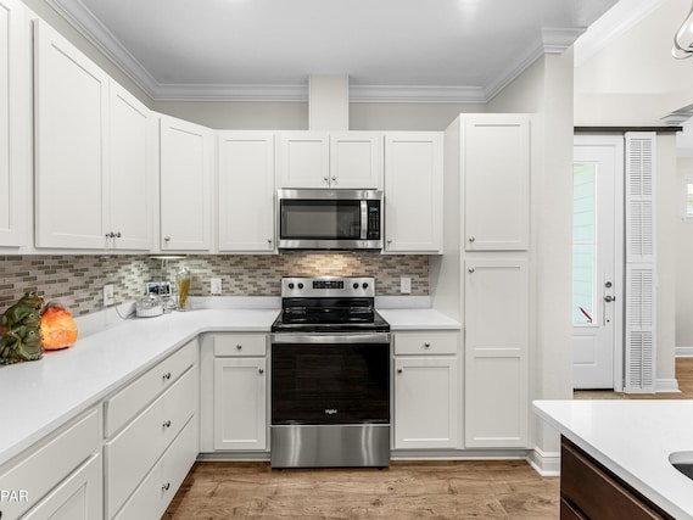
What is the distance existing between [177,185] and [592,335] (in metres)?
3.86

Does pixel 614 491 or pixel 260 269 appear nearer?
pixel 614 491

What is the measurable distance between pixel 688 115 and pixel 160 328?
464cm

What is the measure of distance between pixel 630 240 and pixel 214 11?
12.7ft

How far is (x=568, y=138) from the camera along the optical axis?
243 centimetres

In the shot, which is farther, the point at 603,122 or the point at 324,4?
the point at 603,122

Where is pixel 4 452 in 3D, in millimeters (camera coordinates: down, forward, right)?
(439, 829, -781)

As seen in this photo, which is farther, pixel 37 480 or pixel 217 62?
pixel 217 62

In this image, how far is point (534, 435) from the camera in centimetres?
250

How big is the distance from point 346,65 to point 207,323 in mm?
2028

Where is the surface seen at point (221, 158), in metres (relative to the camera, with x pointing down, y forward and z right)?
(-0.73, 2.68, -0.90)

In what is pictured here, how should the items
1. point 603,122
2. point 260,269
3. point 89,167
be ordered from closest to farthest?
point 89,167 → point 260,269 → point 603,122

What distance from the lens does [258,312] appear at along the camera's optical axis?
286 cm

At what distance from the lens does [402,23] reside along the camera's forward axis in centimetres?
222

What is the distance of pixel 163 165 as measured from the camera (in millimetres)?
2418

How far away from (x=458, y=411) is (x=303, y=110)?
251cm

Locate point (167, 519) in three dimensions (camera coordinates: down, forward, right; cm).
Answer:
(135, 192, -93)

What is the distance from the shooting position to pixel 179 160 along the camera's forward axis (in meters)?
2.50

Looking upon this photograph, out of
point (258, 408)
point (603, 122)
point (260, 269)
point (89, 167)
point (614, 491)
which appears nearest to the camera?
point (614, 491)

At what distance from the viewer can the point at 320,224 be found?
2.65 metres

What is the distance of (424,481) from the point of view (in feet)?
7.61

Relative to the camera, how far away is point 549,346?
2426mm

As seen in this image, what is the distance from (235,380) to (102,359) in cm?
94
